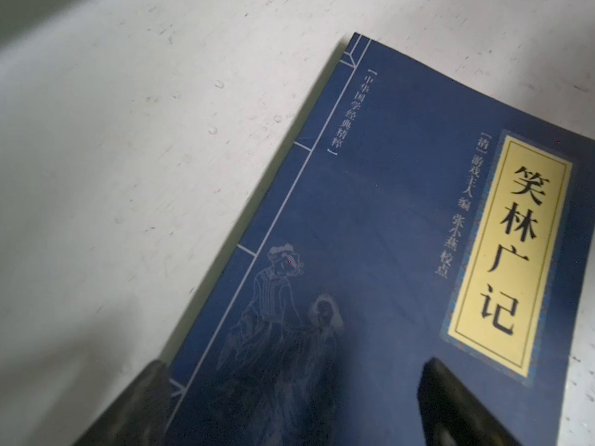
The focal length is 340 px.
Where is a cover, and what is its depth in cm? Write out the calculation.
Position in the image: (387, 253)
Edges: (240, 241), (564, 387)
Size in the image = √((564 - 240)² + (387 - 241)²) = 355 px
True size ≈ 13.0 cm
Distance from the camera = focal length × true size / size in the image = 340 × 13.0 / 355 = 12.5 cm
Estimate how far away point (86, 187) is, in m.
0.145
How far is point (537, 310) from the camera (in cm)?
13.2
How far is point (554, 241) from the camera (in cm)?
14.2
